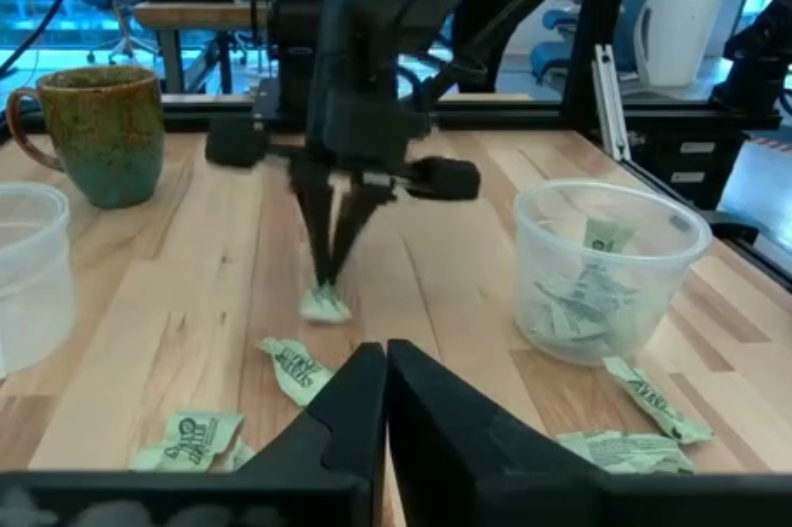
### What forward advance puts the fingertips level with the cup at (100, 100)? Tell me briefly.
Estimated 39.2cm.

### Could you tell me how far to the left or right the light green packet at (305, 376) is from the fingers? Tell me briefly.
Approximately 3.0cm left.

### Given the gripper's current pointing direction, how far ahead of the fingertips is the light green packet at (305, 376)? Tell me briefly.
19.8cm.

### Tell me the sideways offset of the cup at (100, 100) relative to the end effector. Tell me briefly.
Best guess: 21.1cm left.

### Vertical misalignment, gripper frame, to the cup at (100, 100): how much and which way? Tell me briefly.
About 2.8cm up.

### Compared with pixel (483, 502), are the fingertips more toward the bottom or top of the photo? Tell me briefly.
The fingertips are closer to the top edge than pixel (483, 502).

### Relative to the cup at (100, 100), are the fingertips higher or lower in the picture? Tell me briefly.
The fingertips are lower in the picture.

